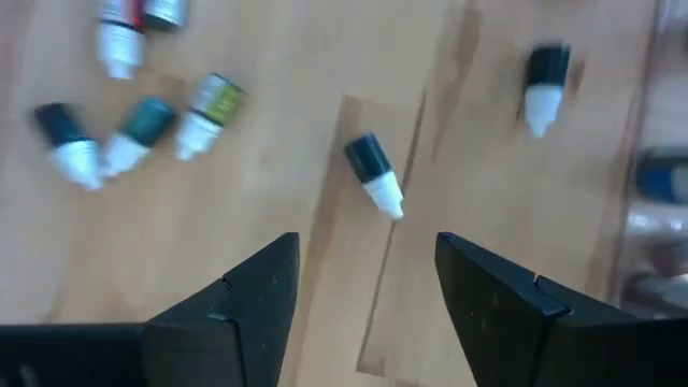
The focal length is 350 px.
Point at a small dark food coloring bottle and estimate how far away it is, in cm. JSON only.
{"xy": [369, 161], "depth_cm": 18.4}
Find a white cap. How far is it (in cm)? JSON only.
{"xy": [125, 152], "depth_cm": 17.9}
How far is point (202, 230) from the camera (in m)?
0.199
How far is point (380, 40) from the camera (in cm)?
19.6
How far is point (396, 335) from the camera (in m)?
0.205
